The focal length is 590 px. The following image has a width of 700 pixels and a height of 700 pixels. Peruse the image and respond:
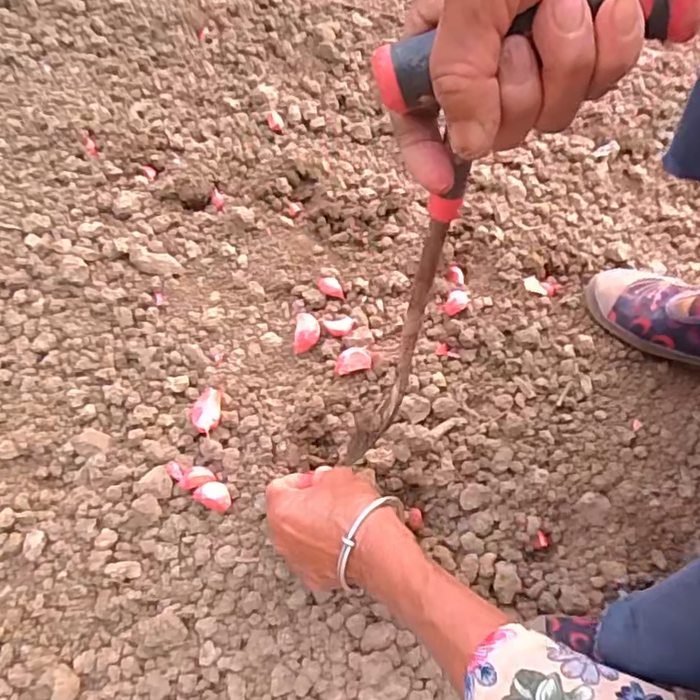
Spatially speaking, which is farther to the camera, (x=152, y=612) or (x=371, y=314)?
(x=371, y=314)

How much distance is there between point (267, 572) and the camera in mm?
451

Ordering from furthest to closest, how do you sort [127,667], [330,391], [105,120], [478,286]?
[105,120], [478,286], [330,391], [127,667]

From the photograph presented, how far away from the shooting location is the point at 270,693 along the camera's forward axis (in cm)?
41.4

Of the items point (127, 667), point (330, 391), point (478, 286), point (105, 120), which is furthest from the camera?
point (105, 120)

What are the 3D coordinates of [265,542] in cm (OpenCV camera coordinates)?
(-6.7, 15.1, 46.0)

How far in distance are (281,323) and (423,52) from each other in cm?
35.3

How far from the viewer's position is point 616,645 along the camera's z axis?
28.8cm

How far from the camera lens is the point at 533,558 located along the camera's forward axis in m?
0.482

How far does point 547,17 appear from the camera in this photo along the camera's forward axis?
0.662 ft

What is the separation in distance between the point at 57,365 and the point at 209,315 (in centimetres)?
14.2

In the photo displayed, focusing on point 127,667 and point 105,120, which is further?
point 105,120

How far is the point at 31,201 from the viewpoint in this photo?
0.612 meters

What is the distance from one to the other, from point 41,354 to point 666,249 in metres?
0.623

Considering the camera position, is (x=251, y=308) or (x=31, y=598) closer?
(x=31, y=598)

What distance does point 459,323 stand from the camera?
546mm

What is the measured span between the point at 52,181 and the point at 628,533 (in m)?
0.651

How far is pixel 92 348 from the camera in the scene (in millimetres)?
535

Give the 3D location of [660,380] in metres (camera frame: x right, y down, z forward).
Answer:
(0.284, 0.028, 0.539)

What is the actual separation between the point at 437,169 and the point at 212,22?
2.148 ft

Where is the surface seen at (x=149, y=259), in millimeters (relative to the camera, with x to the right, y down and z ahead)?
(-195, -88, 572)

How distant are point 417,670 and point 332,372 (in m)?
0.245

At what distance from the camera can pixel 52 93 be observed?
0.686 meters
